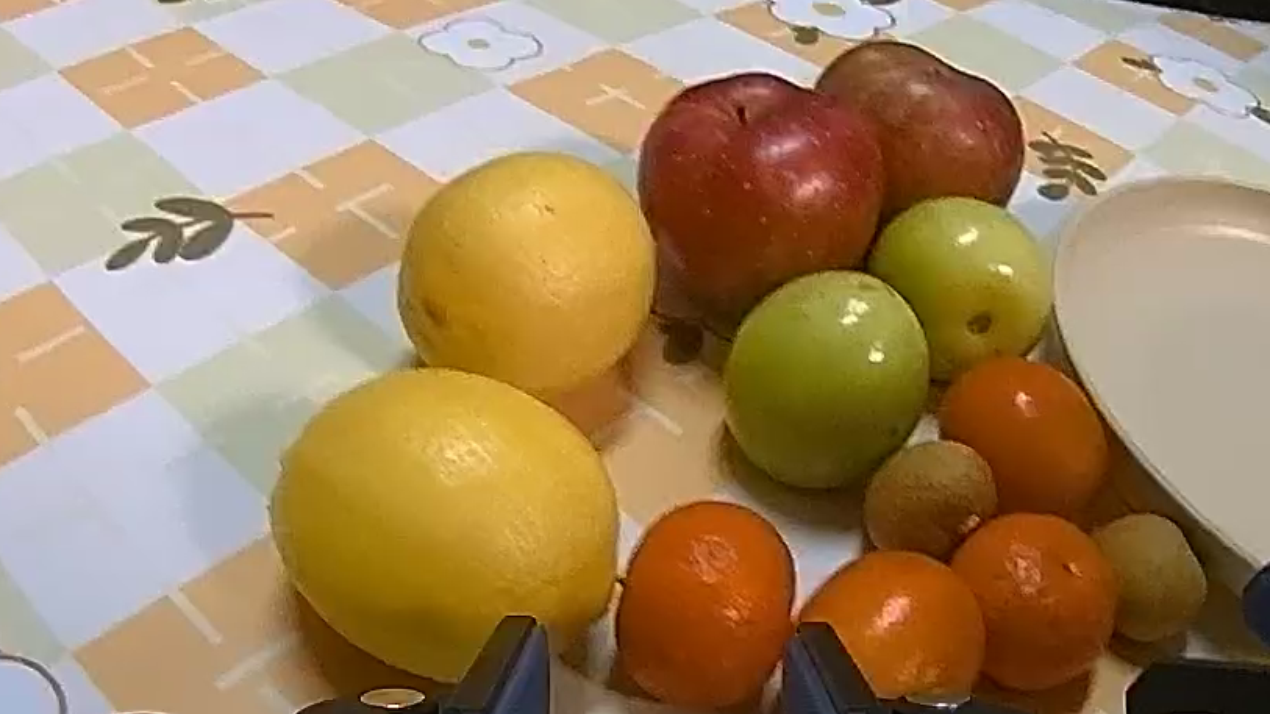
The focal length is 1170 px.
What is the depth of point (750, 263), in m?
0.276
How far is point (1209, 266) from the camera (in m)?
0.352
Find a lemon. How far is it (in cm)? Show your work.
Position in the image: (435, 503)
Edges: (285, 565), (606, 476)
Size in pixels = √((606 - 285)² + (565 - 476)²) = 333 px
True size ≈ 5.9 cm
Depth = focal length × true size / size in pixels = 1170 × 5.9 / 333 = 20.7 cm
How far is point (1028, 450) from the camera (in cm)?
25.5
